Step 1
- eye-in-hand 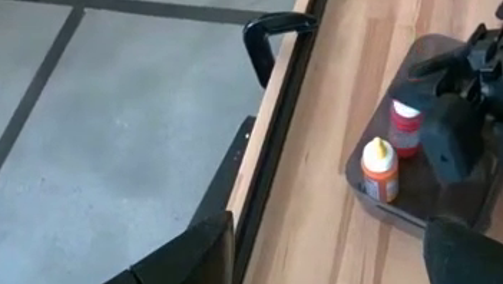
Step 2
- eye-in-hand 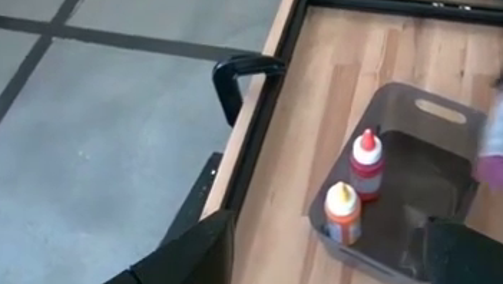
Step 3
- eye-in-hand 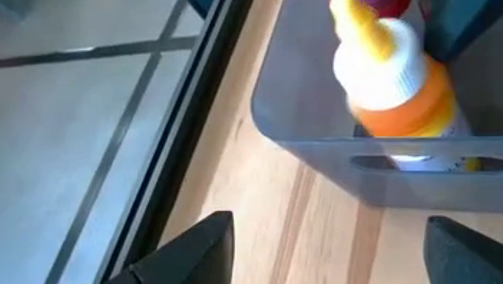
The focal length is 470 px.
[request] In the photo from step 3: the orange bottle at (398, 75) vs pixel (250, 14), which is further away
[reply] Pixel (250, 14)
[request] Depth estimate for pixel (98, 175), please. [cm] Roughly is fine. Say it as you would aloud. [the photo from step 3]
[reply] One hundred eighty-three centimetres
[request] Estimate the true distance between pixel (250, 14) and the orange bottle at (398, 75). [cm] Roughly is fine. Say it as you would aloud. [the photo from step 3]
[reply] Twenty-four centimetres
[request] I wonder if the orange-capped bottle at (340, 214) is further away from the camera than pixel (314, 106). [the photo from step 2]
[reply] No
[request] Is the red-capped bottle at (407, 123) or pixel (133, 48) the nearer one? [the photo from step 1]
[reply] The red-capped bottle at (407, 123)
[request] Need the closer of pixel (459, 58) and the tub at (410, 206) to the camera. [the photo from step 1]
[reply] Pixel (459, 58)
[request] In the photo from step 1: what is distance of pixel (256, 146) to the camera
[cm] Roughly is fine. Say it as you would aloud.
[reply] Fifty-five centimetres
